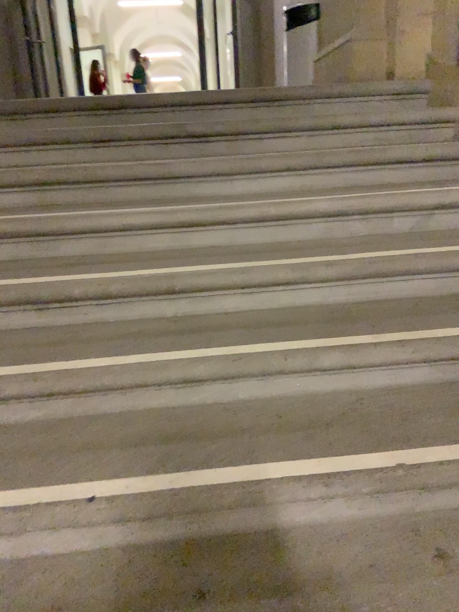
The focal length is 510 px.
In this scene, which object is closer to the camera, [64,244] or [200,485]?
[200,485]

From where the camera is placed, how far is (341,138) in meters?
2.35

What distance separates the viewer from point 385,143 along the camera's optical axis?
2.33 m

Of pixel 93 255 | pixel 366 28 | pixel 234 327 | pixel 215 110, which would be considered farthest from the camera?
pixel 366 28

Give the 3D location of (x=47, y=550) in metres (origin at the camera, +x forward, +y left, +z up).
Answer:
(1.11, 0.39, -0.54)

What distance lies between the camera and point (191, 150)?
2205mm

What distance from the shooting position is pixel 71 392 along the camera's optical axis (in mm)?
1316

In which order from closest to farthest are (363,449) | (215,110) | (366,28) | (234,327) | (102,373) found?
(363,449)
(102,373)
(234,327)
(215,110)
(366,28)

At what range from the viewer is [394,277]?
1.67 m

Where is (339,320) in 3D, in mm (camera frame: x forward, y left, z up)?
(1537, -335, -64)

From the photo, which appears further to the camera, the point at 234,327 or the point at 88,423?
the point at 234,327

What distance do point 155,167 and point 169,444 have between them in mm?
1269

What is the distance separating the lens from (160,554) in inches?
43.0

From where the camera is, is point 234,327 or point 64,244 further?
point 64,244

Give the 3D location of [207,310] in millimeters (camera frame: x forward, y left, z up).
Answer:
(1612, 65, -36)

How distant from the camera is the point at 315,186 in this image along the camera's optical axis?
2.06 m

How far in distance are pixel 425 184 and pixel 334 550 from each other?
5.17ft

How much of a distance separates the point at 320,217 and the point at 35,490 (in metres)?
1.33

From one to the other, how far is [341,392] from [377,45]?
7.01 feet

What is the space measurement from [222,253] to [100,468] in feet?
2.80

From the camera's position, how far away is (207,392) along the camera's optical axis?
4.49ft

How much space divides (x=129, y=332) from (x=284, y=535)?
0.71 m

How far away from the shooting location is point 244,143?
90.3 inches
